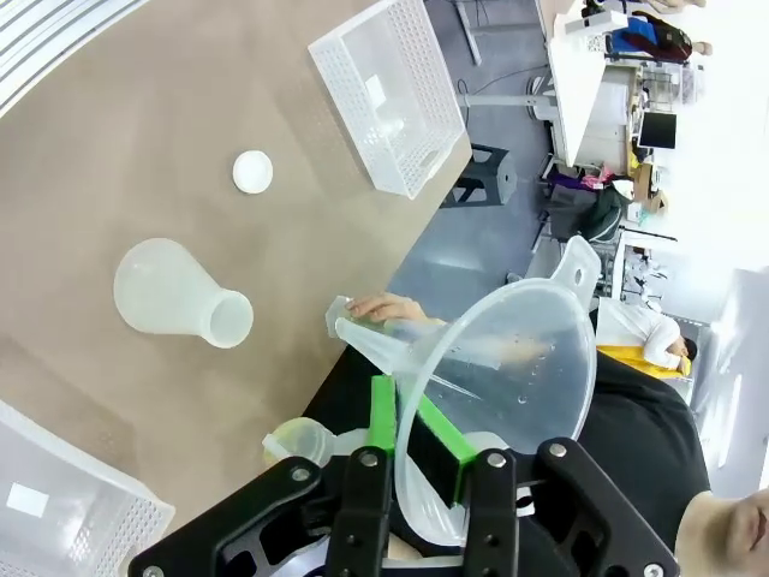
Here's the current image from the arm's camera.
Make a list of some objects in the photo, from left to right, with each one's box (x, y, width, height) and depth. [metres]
white bottle cap: [233, 150, 40, 44], 0.508 m
white plastic basket: [309, 0, 155, 198], 0.663 m
gray step stool: [441, 144, 77, 64], 2.199 m
white desk: [455, 0, 151, 166], 1.485 m
black monitor: [638, 112, 38, 37], 2.754 m

